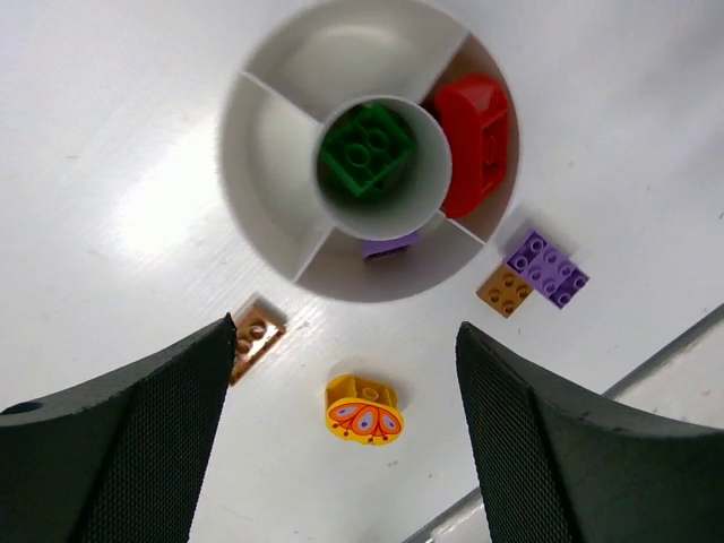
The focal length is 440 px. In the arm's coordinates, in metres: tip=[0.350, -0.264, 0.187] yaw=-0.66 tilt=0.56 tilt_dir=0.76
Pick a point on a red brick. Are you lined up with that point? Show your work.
Red brick: at (476, 140)
Going straight down, the gripper lands at: (332, 226)
Gap right in the image ≈ 0.061 m
Gap up in the image ≈ 0.058 m
Image right, in the arm's axes = (cos(yaw), sin(yaw)) = (cos(-0.66), sin(-0.66)) = (0.790, -0.613)
Image up, in the arm's axes = (-sin(yaw), cos(yaw)) = (0.613, 0.790)
Move = gap right × image right + gap up × image up = 0.061 × (0.790, -0.613) + 0.058 × (0.613, 0.790) = (0.084, 0.008) m
Target = tip + move = (0.350, -0.264) + (0.084, 0.008) = (0.434, -0.256) m
Distance to move = √(0.084² + 0.008²) = 0.084 m
Lined up (within 0.02 m)? 0.084 ≥ 0.02, so no
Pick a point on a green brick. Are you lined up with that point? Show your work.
Green brick: at (364, 149)
Going straight down, the gripper lands at: (332, 226)
Gap right in the image ≈ 0.016 m
Gap up in the image ≈ 0.053 m
Image right, in the arm's axes = (cos(yaw), sin(yaw)) = (cos(-0.66), sin(-0.66)) = (0.790, -0.613)
Image up, in the arm's axes = (-sin(yaw), cos(yaw)) = (0.613, 0.790)
Move = gap right × image right + gap up × image up = 0.016 × (0.790, -0.613) + 0.053 × (0.613, 0.790) = (0.045, 0.032) m
Target = tip + move = (0.350, -0.264) + (0.045, 0.032) = (0.395, -0.232) m
Distance to move = √(0.045² + 0.032²) = 0.055 m
Lined up (within 0.02 m)? 0.055 ≥ 0.02, so no
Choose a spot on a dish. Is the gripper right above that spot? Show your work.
Dish: at (270, 147)
Going straight down, the gripper lands at: (332, 226)
Gap right in the image ≈ -0.039 m
Gap up in the image ≈ 0.051 m
Image right, in the arm's axes = (cos(yaw), sin(yaw)) = (cos(-0.66), sin(-0.66)) = (0.790, -0.613)
Image up, in the arm's axes = (-sin(yaw), cos(yaw)) = (0.613, 0.790)
Move = gap right × image right + gap up × image up = -0.039 × (0.790, -0.613) + 0.051 × (0.613, 0.790) = (0.000, 0.064) m
Target = tip + move = (0.350, -0.264) + (0.000, 0.064) = (0.350, -0.200) m
Distance to move = √(0.000² + 0.064²) = 0.064 m
Lined up (within 0.02 m)? 0.064 ≥ 0.02, so no
